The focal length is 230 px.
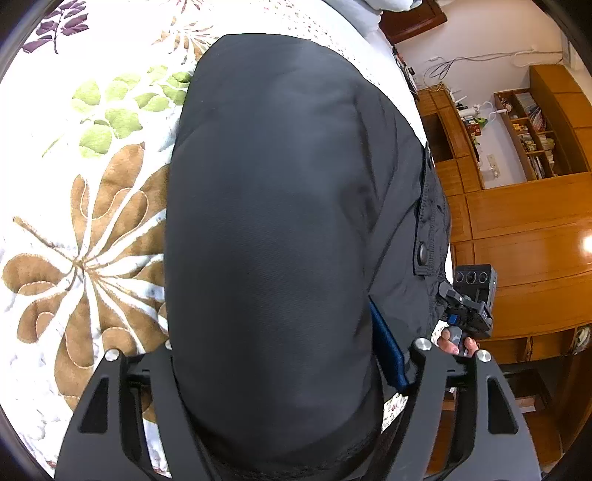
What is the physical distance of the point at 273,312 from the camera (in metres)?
0.069

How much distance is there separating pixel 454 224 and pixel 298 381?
183.7 centimetres

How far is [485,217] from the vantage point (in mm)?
1261

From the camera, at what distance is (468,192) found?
137.5 centimetres

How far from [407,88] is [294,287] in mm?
1307

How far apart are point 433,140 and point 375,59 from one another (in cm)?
160.2

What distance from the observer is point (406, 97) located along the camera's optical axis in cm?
76.9

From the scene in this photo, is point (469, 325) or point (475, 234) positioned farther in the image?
point (475, 234)

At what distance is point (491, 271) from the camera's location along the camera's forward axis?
0.266 metres

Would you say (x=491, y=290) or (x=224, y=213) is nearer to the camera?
(x=224, y=213)

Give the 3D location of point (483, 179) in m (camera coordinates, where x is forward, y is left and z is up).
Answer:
(1.678, -1.895, 0.657)

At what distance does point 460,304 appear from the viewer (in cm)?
23.1

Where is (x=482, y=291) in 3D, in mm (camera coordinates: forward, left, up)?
(268, -294, -75)

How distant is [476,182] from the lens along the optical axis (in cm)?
133.4

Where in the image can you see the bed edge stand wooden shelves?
[518,148]

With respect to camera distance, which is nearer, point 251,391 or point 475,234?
point 251,391

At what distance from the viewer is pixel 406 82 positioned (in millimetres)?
920
